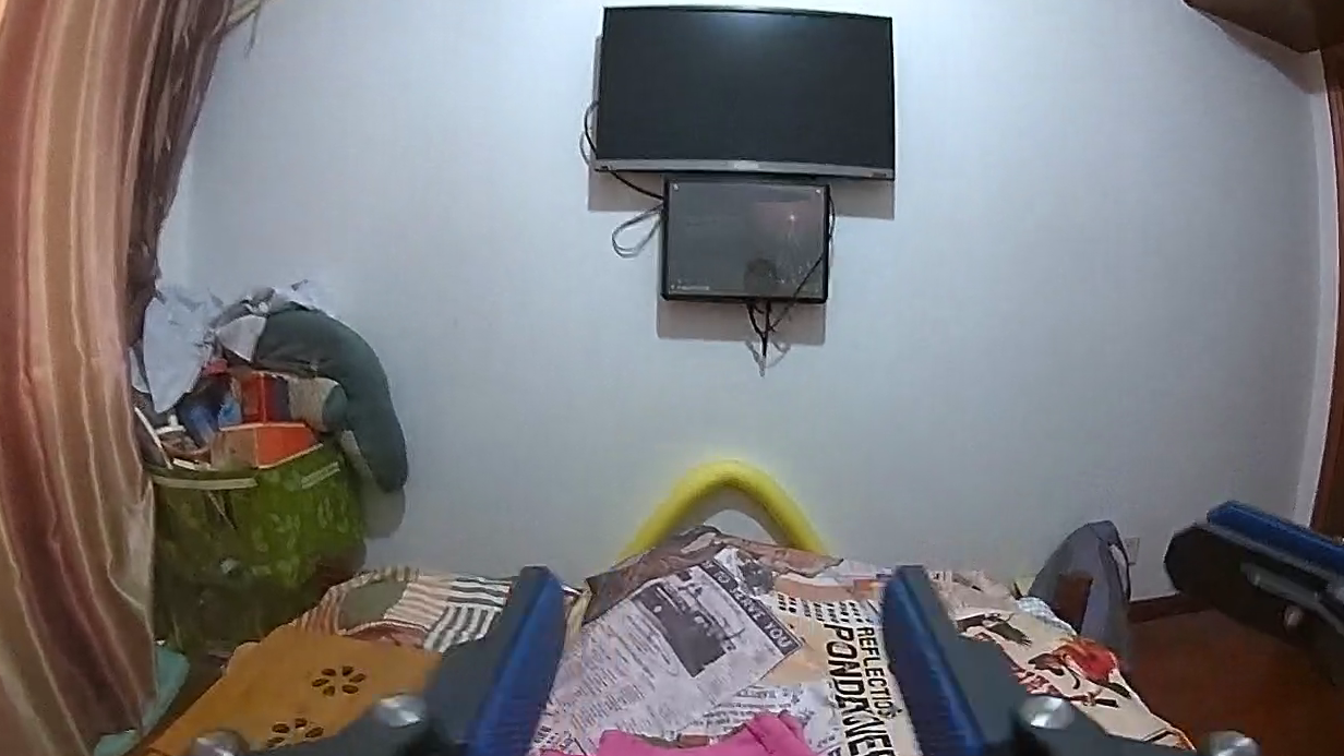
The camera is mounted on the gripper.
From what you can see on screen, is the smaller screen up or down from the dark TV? down
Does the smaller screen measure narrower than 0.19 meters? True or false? False.
